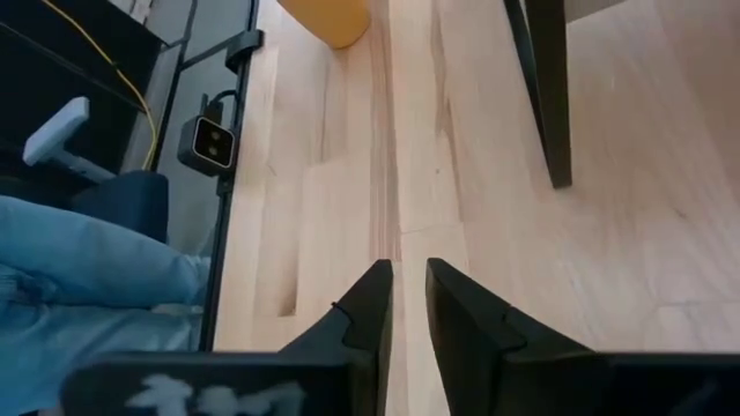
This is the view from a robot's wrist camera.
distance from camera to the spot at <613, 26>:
24.9 cm
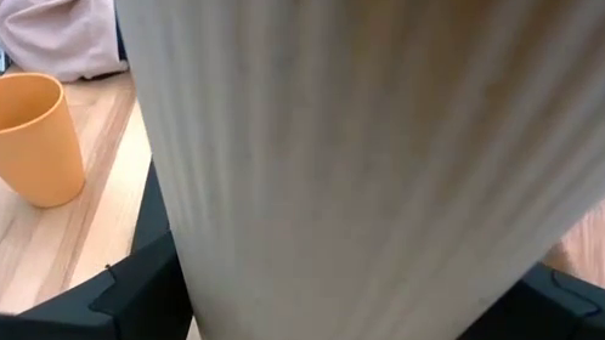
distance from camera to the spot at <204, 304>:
8.2 cm
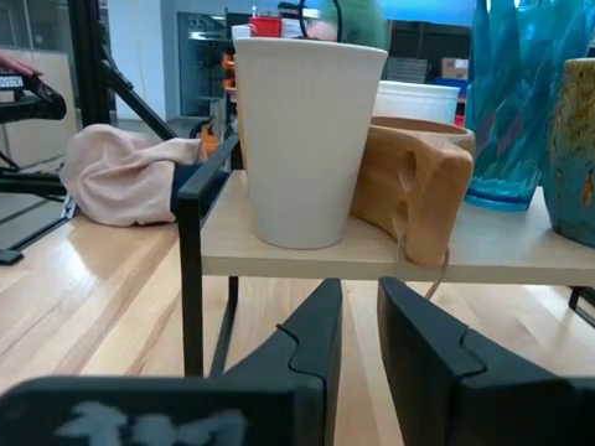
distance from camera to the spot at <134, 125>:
73.1 cm
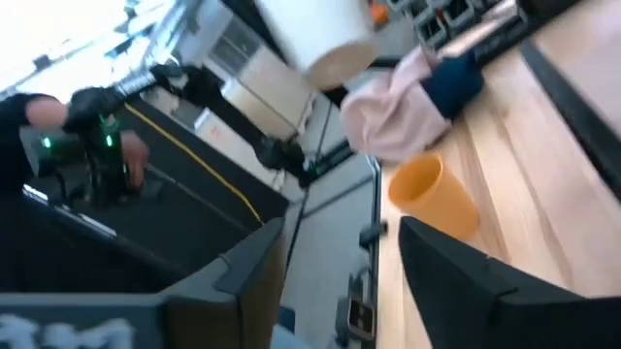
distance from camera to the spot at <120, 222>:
204.5 cm
